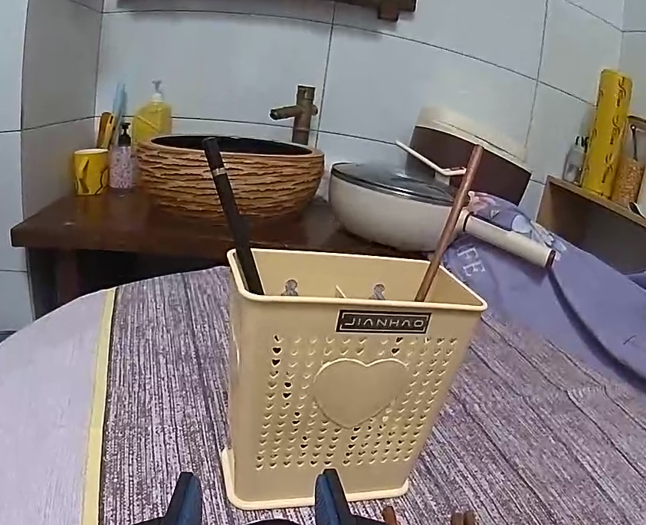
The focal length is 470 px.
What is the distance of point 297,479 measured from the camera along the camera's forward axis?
27.5 centimetres

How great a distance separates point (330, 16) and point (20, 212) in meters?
0.872

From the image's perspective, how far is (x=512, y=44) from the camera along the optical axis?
1164 mm

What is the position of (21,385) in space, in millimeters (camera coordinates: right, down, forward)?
(-259, 97, 335)

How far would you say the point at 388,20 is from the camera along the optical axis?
3.635 feet

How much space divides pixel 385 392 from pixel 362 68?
3.537 feet

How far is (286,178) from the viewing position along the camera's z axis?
0.848 meters

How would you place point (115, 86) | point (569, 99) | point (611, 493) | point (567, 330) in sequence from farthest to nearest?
point (569, 99) → point (115, 86) → point (567, 330) → point (611, 493)

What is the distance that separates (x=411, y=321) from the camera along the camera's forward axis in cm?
24.6

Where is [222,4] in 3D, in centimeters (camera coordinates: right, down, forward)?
(-22.7, -67.9, 106.8)

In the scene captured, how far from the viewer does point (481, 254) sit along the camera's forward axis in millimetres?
865

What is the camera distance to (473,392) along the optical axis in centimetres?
45.9

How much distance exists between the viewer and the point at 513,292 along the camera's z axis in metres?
0.824

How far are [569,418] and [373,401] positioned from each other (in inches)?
12.14

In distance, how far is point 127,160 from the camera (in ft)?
3.393

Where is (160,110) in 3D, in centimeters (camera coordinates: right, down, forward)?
(-38.5, -39.3, 108.5)

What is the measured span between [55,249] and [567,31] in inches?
57.41

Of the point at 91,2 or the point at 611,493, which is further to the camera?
the point at 91,2

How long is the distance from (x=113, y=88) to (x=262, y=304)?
1.128m

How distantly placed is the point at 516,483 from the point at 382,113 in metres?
1.046

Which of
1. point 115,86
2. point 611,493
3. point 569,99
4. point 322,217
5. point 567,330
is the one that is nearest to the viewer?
point 611,493

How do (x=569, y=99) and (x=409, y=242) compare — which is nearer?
(x=409, y=242)

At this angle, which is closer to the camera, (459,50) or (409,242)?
(409,242)
